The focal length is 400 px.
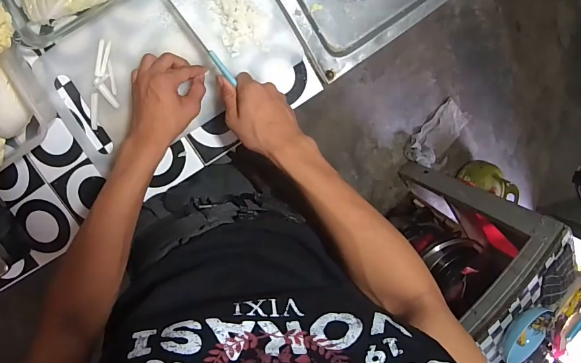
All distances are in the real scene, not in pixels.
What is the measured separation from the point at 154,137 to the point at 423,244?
137.0 cm

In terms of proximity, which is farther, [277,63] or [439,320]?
[277,63]

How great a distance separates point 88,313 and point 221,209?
189 mm

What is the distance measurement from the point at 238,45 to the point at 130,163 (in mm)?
213

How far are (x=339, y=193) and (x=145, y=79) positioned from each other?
0.825ft

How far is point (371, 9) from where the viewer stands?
543 mm

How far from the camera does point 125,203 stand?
0.394 m

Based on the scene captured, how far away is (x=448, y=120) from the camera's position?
162.4 cm

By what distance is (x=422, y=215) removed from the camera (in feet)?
5.035

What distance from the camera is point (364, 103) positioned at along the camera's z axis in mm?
1487

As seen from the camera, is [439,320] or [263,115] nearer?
[439,320]

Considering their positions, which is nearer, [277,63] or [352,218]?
[352,218]

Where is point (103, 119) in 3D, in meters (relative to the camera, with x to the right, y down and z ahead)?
(-0.242, -0.078, 0.475)

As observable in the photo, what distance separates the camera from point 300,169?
43.4cm

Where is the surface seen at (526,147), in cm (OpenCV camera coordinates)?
(127.1, -12.5, 184.5)

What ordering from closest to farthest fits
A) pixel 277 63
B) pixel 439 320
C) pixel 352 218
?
pixel 439 320 → pixel 352 218 → pixel 277 63

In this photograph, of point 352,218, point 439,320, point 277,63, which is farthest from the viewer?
point 277,63

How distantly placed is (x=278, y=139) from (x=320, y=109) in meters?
1.049

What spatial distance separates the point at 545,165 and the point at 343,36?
78.62 inches

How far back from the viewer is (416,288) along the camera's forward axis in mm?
388

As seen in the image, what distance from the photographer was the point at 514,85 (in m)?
1.692

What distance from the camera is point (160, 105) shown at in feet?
1.396

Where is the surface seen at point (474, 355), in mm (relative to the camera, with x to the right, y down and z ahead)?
(179, 165, 321)
